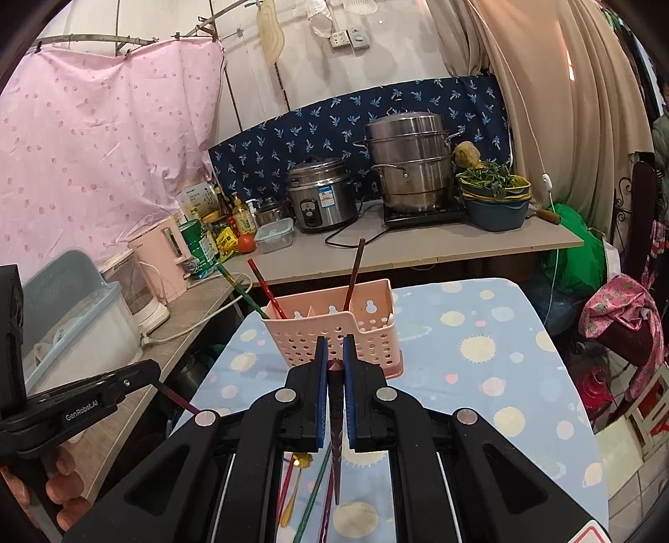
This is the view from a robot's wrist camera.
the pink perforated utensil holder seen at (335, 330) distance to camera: 13.4in.
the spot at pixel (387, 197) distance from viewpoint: 33.0in.
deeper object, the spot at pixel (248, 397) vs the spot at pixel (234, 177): The spot at pixel (234, 177).
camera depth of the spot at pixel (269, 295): 15.8in.
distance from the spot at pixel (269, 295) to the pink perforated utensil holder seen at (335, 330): 5.0in.
